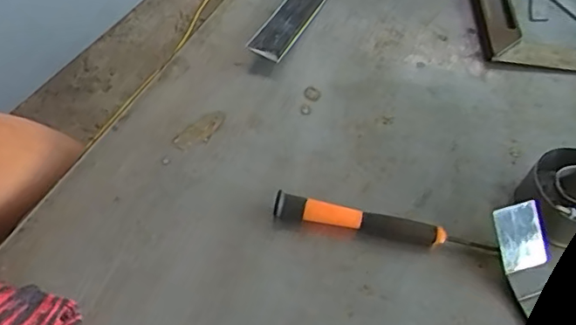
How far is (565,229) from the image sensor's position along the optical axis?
31.1 cm

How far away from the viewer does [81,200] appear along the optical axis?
315 mm

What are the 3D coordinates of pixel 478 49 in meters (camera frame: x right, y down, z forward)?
(0.144, -0.085, 0.418)

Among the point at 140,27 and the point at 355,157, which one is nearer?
the point at 355,157

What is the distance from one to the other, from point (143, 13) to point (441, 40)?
1.309 m

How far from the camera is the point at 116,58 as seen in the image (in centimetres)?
145.4

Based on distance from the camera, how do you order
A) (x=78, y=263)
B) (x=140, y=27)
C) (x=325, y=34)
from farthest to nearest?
1. (x=140, y=27)
2. (x=325, y=34)
3. (x=78, y=263)

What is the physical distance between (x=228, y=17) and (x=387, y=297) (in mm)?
243

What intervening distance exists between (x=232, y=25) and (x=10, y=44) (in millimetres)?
2011

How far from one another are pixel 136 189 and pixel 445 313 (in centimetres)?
18.4

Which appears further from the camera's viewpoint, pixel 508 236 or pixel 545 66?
pixel 545 66

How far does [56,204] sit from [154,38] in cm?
132.2

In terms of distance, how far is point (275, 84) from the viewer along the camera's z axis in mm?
385

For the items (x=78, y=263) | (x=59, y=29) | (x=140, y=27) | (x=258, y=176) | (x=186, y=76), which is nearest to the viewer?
(x=78, y=263)

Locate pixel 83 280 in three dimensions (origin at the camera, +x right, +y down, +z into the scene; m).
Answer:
(-0.105, 0.060, 0.283)

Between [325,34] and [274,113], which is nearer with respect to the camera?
[274,113]

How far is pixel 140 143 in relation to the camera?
1.115 ft

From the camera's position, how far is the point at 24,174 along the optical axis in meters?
0.332

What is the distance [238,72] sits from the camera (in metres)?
0.386

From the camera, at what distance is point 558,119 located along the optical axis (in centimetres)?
38.8

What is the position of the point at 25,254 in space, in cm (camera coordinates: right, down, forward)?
(-13.8, 4.8, 29.0)

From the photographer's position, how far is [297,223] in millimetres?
313

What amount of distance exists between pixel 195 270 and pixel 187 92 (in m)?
0.133
